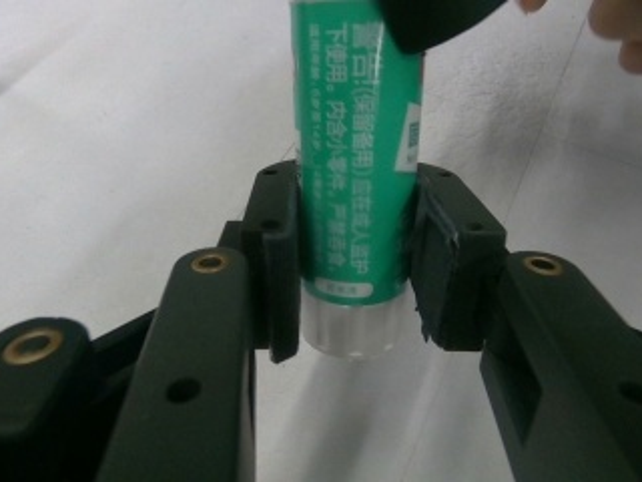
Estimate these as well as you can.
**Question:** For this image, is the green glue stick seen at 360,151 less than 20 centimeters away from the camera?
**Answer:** Yes

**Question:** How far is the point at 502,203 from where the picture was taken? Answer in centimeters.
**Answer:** ~17 centimeters

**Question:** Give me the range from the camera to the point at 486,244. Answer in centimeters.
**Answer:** ~7 centimeters

